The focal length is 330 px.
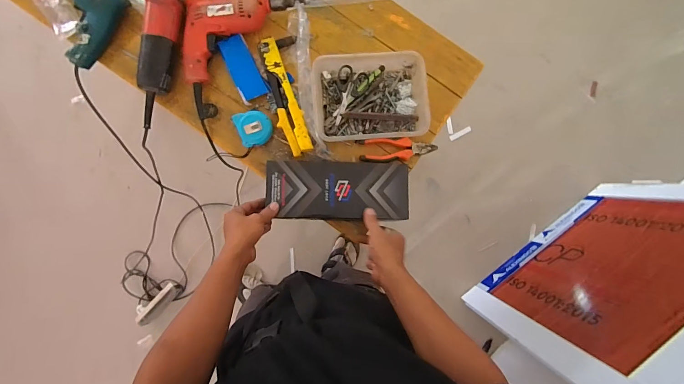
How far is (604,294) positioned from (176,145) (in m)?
1.52

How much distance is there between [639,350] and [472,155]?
904 mm

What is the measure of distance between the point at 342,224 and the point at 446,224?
0.97 m

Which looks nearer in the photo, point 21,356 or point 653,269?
point 653,269

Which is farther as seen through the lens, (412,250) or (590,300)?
(412,250)

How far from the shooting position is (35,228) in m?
1.48

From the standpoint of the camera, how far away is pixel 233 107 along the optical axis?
27.02 inches

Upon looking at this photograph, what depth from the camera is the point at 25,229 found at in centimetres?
146.6

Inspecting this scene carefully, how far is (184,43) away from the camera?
64.9 cm

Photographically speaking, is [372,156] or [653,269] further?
[653,269]

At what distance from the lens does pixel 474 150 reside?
150.5 cm

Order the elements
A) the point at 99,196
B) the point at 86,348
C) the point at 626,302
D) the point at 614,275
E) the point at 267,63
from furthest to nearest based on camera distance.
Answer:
the point at 86,348
the point at 99,196
the point at 614,275
the point at 626,302
the point at 267,63

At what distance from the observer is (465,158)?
1.50 m

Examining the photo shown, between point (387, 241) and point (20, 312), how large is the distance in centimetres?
190.4

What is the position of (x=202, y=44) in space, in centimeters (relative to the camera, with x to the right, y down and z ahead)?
(-27.5, -29.0, 65.2)

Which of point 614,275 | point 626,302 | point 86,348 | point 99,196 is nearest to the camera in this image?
point 626,302

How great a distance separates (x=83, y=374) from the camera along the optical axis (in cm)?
168.3

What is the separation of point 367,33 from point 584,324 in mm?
994

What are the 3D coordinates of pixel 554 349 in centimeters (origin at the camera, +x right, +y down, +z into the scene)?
(57.0, 42.2, 88.7)

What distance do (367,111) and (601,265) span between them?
1.00 metres

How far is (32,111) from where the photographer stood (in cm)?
137.8

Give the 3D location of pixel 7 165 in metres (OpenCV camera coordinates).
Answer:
(-1.367, -0.107, 1.352)

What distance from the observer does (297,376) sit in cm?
29.7
